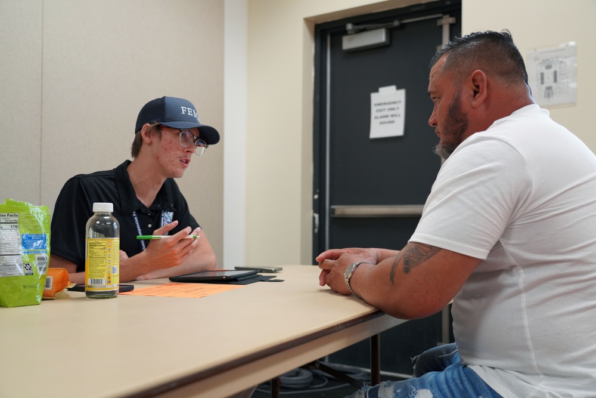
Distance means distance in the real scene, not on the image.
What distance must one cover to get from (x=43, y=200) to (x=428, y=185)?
219 cm

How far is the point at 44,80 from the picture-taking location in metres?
2.26

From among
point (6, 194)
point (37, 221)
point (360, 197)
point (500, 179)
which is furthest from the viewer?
point (360, 197)

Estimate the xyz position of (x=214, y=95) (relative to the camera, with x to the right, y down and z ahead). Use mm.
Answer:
(-541, -671, 3268)

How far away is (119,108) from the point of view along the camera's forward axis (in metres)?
2.61

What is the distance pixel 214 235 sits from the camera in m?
3.24

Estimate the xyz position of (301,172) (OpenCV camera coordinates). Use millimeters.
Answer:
(22, -180, 3375)

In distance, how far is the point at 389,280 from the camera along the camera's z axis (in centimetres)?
105

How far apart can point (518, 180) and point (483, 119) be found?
1.09ft

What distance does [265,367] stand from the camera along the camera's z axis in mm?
730

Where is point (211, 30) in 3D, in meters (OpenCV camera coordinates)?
(-0.56, -1.10, 3.26)

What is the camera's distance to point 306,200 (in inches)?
135

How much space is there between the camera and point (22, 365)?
635 mm

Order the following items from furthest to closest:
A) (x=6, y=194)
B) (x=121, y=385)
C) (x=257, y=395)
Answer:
1. (x=257, y=395)
2. (x=6, y=194)
3. (x=121, y=385)

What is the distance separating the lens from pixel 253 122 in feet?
11.8

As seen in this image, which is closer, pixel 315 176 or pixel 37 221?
pixel 37 221

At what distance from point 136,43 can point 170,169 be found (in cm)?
110

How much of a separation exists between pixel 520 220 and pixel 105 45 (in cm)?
226

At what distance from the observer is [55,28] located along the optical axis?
230 cm

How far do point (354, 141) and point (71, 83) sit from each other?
1.83m

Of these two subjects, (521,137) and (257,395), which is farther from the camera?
(257,395)

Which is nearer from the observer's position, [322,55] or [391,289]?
[391,289]

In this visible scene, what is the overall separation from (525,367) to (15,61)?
2217 millimetres
